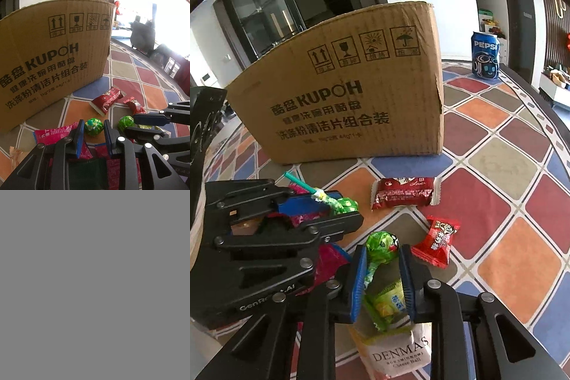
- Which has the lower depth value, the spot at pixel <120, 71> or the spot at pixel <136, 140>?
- Should be the spot at pixel <136, 140>.
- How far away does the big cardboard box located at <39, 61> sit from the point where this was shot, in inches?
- Roughly 3.0in.
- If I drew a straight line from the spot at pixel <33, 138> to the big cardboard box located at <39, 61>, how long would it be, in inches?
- About 4.5in, straight-line.
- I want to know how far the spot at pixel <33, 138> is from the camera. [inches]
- Depth: 4.1in.
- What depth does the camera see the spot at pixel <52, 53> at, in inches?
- It's about 3.2in away.
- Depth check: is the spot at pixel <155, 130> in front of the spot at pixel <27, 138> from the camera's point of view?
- Yes
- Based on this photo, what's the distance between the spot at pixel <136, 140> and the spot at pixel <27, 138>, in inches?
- I get 6.3in.
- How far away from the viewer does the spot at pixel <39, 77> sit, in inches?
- 3.5in.
